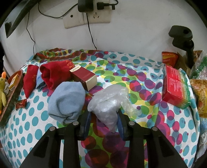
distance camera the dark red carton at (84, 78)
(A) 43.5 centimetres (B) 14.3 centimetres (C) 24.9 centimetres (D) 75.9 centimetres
(B)
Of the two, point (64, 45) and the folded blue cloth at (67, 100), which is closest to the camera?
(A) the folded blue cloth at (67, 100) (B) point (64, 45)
(A)
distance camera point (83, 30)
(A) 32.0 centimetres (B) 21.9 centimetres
(B)
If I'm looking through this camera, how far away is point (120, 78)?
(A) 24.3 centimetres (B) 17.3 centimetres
(B)
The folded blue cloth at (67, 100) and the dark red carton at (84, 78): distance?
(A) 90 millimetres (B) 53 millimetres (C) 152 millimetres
(B)
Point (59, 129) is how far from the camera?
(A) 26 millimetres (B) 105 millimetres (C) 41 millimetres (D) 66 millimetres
(D)
